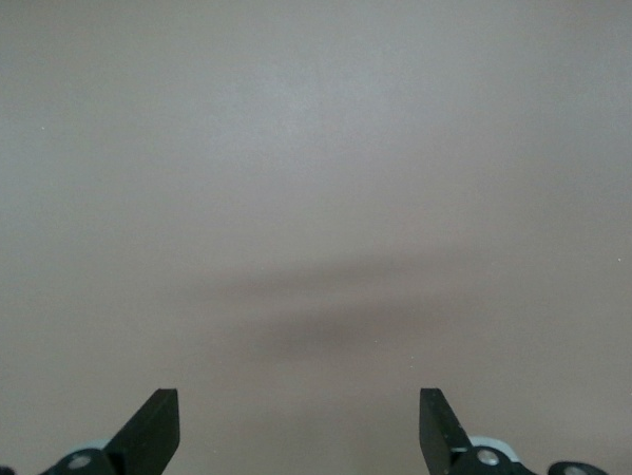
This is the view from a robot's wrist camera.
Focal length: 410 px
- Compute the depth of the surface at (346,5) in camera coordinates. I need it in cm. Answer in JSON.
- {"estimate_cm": 53.9}
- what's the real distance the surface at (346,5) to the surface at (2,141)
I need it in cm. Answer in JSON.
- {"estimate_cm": 50.3}
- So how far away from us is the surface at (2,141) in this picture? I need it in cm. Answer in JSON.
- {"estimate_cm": 56.9}
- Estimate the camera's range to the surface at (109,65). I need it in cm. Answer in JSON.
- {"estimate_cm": 55.2}
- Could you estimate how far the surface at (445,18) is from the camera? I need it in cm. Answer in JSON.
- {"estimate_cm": 54.1}
